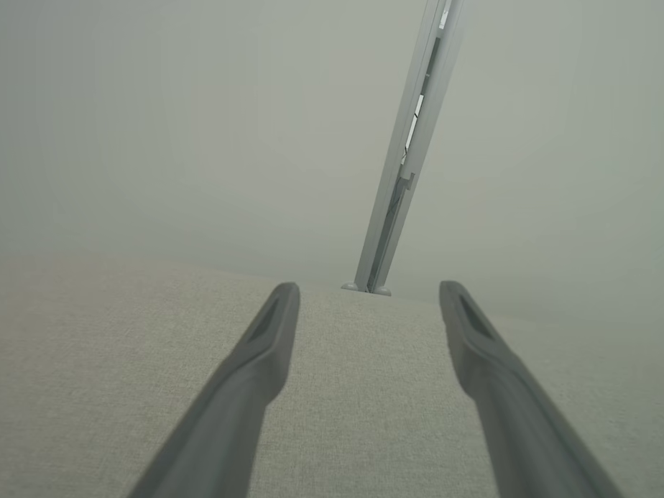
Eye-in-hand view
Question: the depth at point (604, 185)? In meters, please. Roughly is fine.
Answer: 0.66 meters

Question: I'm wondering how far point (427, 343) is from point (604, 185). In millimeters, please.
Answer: 579 millimeters

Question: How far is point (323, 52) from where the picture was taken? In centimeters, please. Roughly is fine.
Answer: 58 centimeters

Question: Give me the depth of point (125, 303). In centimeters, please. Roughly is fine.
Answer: 36 centimeters

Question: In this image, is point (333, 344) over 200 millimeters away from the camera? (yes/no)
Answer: yes

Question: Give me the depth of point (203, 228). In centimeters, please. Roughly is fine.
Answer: 71 centimeters

